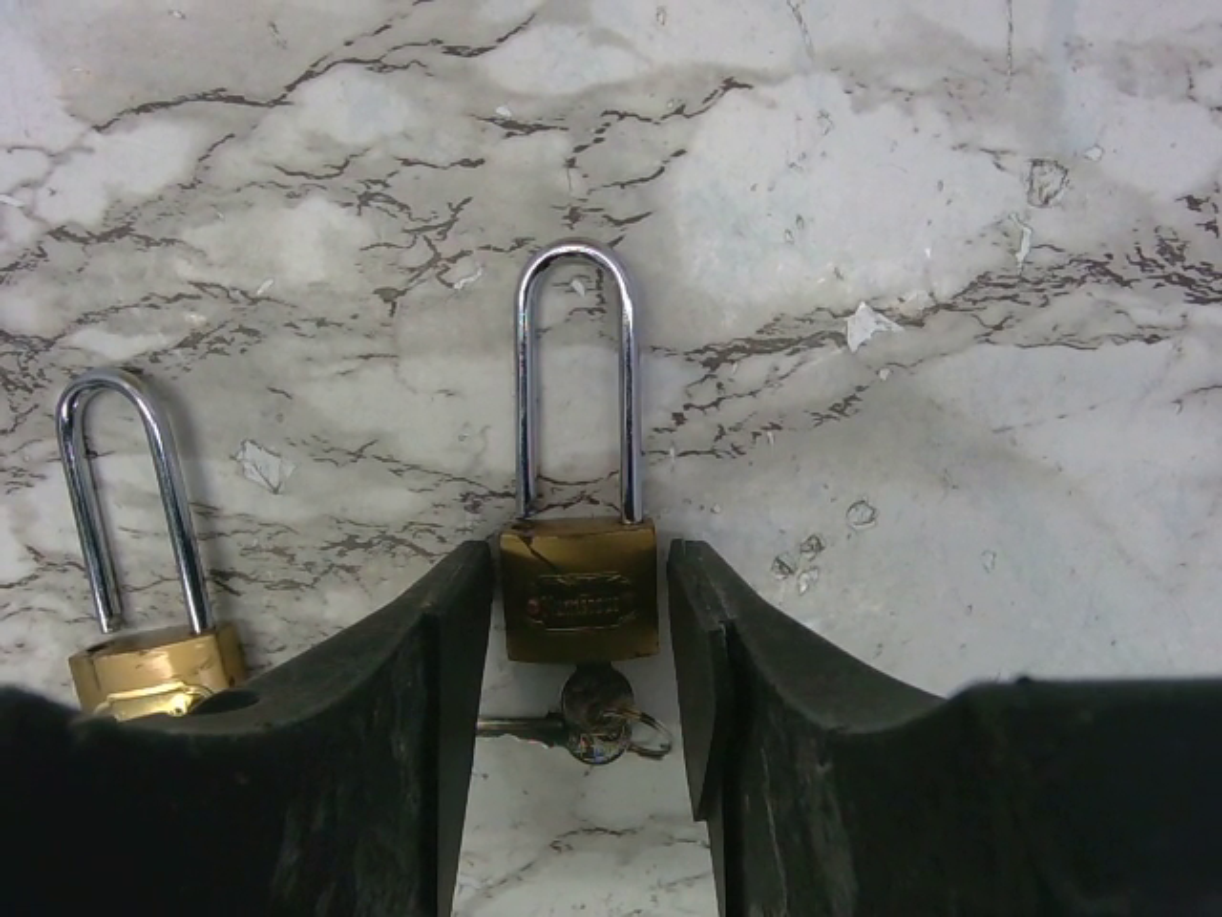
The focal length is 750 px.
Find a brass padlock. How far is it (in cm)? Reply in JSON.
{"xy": [579, 577], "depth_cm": 14.1}
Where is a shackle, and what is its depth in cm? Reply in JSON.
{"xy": [90, 383], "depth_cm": 14.4}
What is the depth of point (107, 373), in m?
0.143
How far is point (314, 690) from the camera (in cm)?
7.8
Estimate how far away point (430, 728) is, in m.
0.090
